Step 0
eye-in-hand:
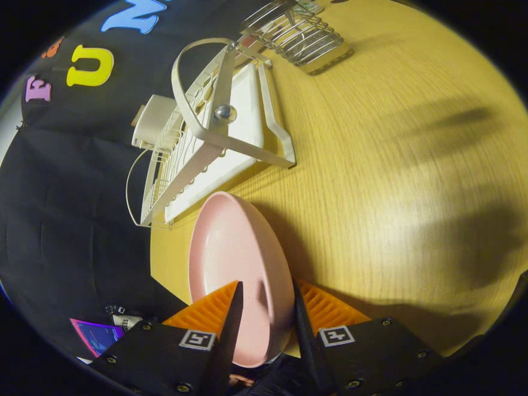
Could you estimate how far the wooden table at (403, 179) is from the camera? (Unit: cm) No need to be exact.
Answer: 10
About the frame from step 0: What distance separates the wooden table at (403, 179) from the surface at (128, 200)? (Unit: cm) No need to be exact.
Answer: 120
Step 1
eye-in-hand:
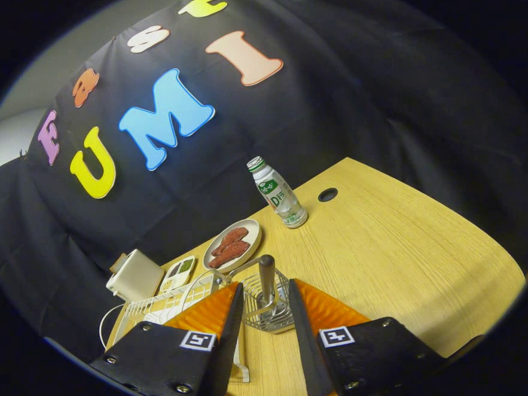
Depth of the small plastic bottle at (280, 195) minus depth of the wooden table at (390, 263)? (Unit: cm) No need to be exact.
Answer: 19
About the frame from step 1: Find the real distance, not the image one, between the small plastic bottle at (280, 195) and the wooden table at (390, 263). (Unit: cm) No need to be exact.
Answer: 26
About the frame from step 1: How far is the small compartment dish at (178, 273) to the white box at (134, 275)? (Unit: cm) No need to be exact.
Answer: 17
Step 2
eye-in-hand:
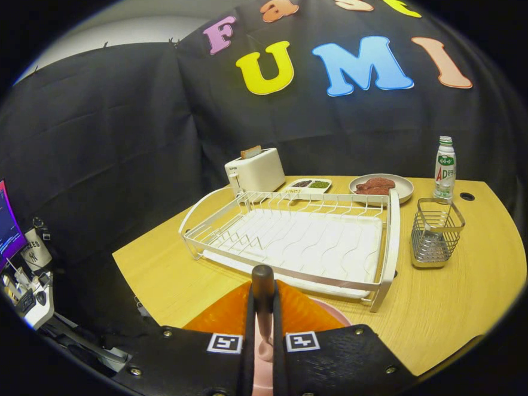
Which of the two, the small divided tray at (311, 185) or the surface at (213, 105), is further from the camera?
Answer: surface at (213, 105)
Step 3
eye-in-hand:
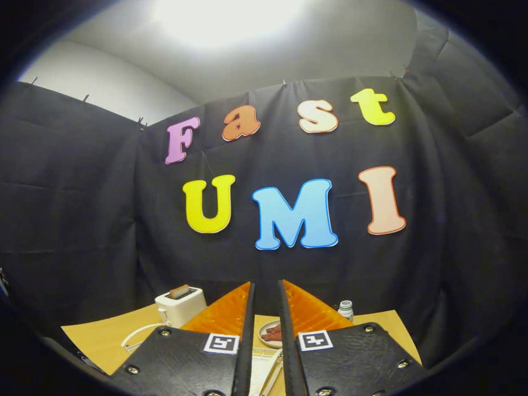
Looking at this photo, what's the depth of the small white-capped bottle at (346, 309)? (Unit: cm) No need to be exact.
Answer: 44
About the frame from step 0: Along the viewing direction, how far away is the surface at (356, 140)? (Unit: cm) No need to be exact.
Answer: 12
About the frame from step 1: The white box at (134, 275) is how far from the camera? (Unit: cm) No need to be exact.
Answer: 52
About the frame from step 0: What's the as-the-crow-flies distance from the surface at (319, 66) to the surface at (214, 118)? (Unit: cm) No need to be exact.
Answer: 13
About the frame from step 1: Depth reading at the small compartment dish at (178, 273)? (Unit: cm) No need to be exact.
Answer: 58
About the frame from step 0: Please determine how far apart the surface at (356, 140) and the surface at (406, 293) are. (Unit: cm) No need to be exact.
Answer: 12
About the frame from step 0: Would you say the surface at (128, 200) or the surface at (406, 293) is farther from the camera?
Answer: surface at (128, 200)
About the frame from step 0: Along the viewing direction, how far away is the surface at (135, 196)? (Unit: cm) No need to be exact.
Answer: 96
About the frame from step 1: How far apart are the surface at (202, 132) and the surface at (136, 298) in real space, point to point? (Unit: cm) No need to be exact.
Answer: 69
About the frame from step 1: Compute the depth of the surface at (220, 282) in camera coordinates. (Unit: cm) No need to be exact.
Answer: 30
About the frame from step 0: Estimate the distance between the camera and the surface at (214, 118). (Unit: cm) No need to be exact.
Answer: 12
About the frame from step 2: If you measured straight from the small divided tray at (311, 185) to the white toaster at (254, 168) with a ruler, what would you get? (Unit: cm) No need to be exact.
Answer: 22
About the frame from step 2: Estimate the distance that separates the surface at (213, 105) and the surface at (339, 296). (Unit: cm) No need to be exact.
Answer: 115
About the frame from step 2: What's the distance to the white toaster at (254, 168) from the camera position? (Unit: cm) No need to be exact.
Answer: 64
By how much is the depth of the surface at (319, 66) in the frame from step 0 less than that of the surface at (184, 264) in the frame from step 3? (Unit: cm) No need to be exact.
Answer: 78
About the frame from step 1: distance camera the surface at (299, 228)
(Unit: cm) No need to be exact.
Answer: 44
